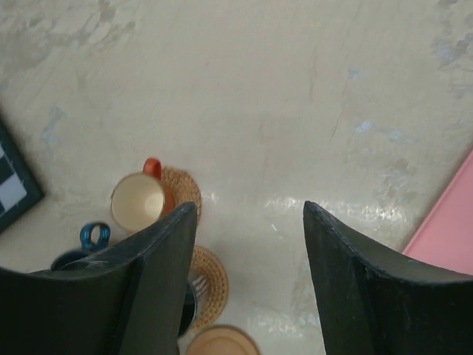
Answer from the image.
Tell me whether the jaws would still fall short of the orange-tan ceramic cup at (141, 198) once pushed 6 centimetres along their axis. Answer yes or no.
Yes.
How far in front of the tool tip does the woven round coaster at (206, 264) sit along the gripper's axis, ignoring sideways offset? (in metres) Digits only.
0.066
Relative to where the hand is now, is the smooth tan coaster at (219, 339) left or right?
left
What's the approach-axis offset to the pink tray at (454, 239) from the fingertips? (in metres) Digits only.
0.073
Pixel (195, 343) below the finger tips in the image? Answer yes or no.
Yes.
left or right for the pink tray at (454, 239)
right
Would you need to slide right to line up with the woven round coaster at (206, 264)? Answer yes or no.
No.
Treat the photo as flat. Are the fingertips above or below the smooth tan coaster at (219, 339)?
Above.
